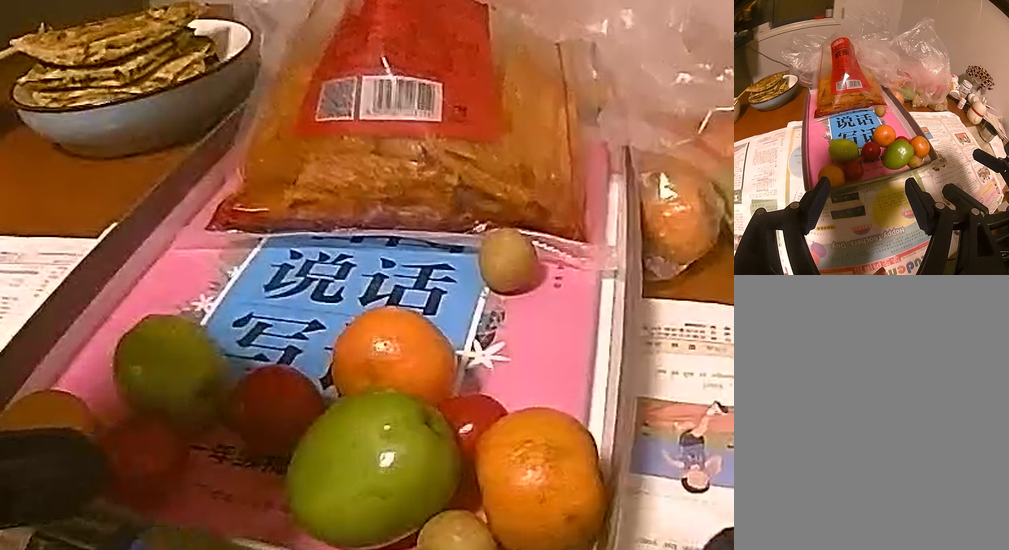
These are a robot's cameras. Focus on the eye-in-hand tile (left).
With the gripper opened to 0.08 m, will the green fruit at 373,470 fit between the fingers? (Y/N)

Y.

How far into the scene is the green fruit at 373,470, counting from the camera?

19.5 cm.

